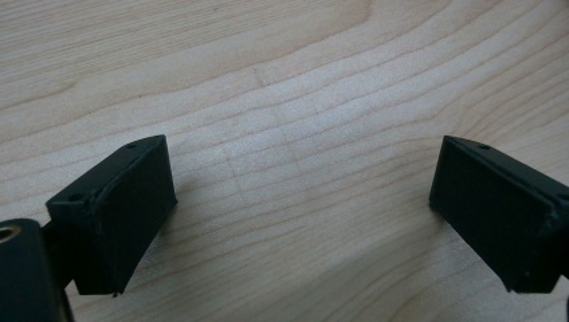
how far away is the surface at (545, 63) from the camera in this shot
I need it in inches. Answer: 5.1 in.
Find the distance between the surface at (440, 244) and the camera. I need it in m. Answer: 0.098 m from the camera.
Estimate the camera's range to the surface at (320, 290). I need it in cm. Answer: The depth is 9.2 cm.
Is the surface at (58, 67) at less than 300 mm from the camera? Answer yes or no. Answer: Yes
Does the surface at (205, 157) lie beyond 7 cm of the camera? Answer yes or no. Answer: Yes
